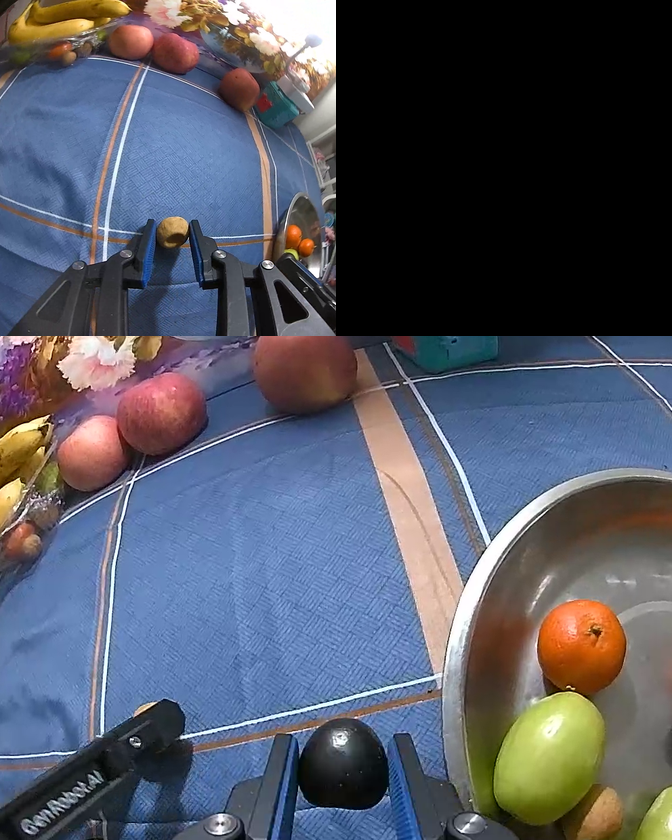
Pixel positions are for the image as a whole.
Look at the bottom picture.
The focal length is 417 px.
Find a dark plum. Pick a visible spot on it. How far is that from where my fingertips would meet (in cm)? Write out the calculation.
Where the fingertips would meet: at (341, 754), depth ≈ 12.9 cm
Dark plum: at (342, 772), depth ≈ 10.9 cm
Ahead = object depth - fingertip depth = 10.9 - 12.9 = -2.0 cm
Right of the fingertips ≈ 0.0 cm
Down from the fingertips ≈ 0.0 cm
Total distance = sqrt(ahead^2 + right^2 + down^2) = sqrt((-2.0)^2 + 0.0^2 + 0.0^2) = 2.0 cm
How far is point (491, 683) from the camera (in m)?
0.156
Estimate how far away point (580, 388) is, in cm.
22.6
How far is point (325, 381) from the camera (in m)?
0.244
